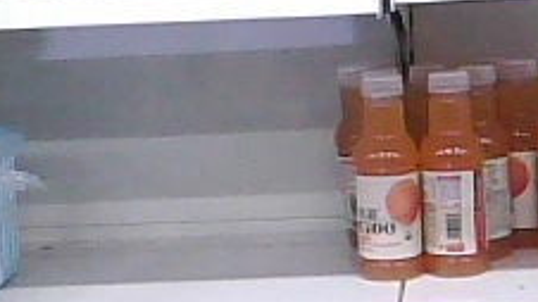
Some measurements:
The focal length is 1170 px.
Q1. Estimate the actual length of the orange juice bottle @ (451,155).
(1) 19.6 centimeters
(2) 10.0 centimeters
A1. 1

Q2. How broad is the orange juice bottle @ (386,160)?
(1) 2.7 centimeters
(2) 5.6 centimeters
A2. 2

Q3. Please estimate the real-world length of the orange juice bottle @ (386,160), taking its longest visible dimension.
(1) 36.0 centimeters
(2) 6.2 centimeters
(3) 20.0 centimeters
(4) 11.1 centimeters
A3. 3

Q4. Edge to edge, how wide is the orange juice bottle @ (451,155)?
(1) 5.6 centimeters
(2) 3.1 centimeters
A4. 1

